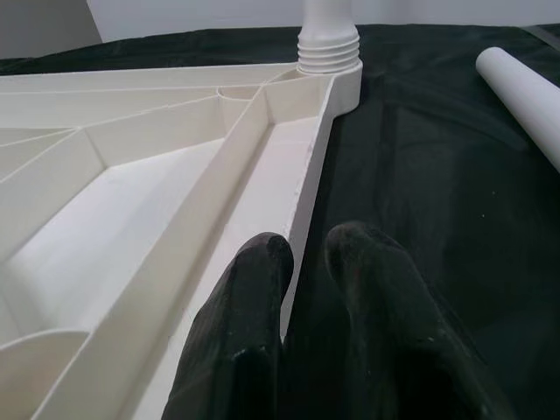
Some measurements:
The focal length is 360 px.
how far away is the surface at [283, 91] from the camera in this shot Approximately 0.275 m
If I drew a straight line from the surface at [265, 90] to the surface at [41, 273], how long would it be? Approximately 0.192 m
What's the z-distance of the surface at [265, 90] from the camera? Approximately 0.275 m
Which is farther away in this picture, the surface at [202, 345] or the surface at [41, 273]? The surface at [41, 273]
Could you estimate how far the surface at [456, 59] is from the camera? Approximately 0.372 m
What depth does the camera see the surface at [339, 132] at? Approximately 0.268 m
